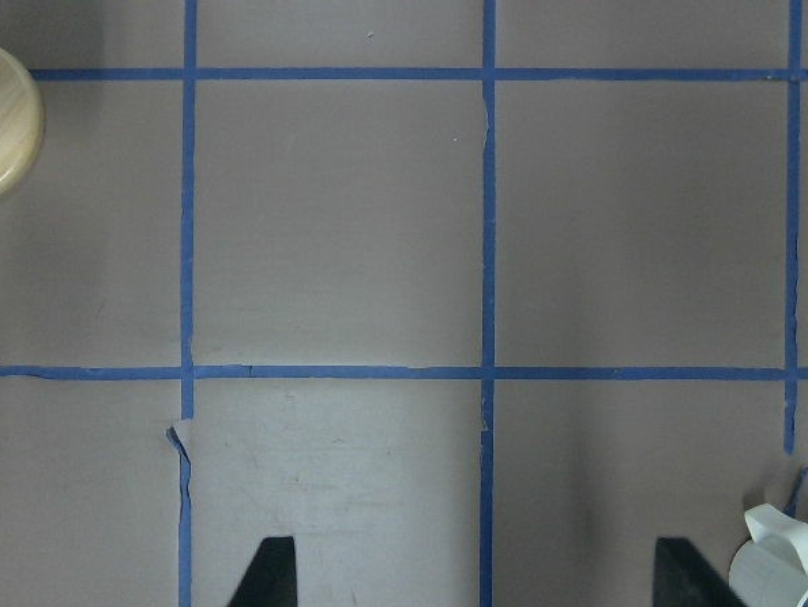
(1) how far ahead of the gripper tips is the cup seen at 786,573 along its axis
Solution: 25.9 cm
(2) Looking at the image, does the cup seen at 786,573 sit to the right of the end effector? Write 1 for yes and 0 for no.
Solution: 1
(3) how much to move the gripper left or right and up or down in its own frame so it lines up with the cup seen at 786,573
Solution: 23.5 cm right, 13.9 cm down
